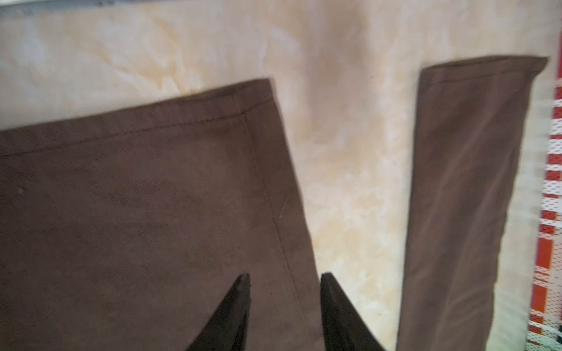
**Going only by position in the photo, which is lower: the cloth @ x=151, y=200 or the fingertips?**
the fingertips

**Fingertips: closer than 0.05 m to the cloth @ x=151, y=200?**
no

